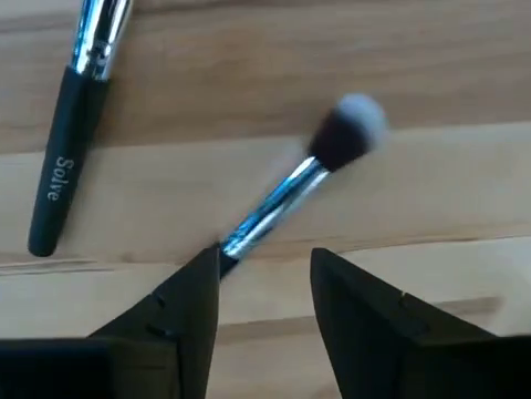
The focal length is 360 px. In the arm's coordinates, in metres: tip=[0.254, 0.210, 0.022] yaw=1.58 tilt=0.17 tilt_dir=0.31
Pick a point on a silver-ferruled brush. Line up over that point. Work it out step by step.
Silver-ferruled brush: pixel (319, 155)
Where the gripper would land: (259, 205)
Gap right in the picture ≈ 0.021 m
Gap up in the picture ≈ 0.020 m
Picture right, in the arm's axes = (cos(yaw), sin(yaw)) = (cos(1.58), sin(1.58)) = (-0.009, 1.000)
Picture up, in the arm's axes = (-sin(yaw), cos(yaw)) = (-1.000, -0.009)
Move = gap right × picture right + gap up × picture up = 0.021 × (-0.009, 1.000) + 0.020 × (-1.000, -0.009) = (-0.020, 0.021) m
Target = tip + move = (0.254, 0.210) + (-0.020, 0.021) = (0.234, 0.231) m
Length of the move = √((-0.020)² + 0.021²) = 0.029 m
Lined up already (within 0.02 m)? 0.029 ≥ 0.02, so no
